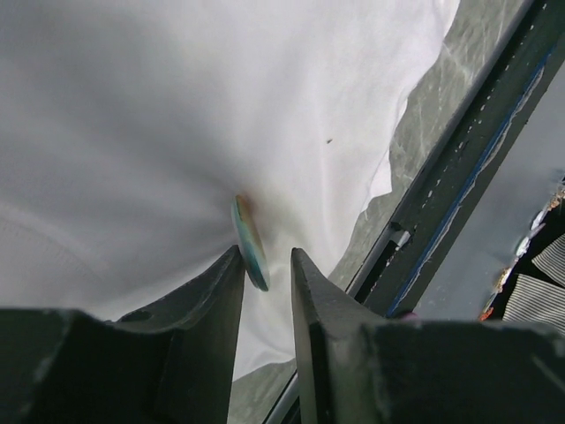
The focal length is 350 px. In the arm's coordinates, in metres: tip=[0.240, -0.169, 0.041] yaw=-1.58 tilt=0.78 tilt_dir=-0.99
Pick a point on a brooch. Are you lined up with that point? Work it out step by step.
Brooch: at (249, 239)
Spot straight below the gripper: (255, 246)
Error right in the picture ≈ -0.005 m
Error up in the picture ≈ 0.007 m
Picture right, in the arm's axes = (cos(yaw), sin(yaw)) = (cos(-1.58), sin(-1.58)) = (-0.009, -1.000)
Picture up, in the arm's axes = (-sin(yaw), cos(yaw)) = (1.000, -0.009)
Move = error right × picture right + error up × picture up = -0.005 × (-0.009, -1.000) + 0.007 × (1.000, -0.009) = (0.007, 0.005) m
New position = tip + move = (0.240, -0.169) + (0.007, 0.005) = (0.247, -0.164) m
Length of the move = √(0.007² + 0.005²) = 0.009 m
Lined up (within 0.02 m)? 0.009 < 0.02, so yes
